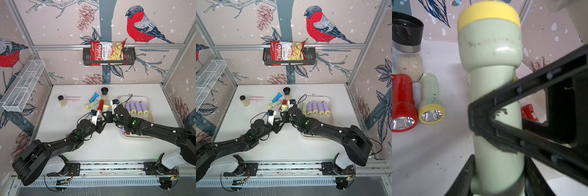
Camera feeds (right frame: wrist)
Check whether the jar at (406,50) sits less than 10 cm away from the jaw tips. No.
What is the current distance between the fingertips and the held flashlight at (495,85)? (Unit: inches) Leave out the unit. 2.6
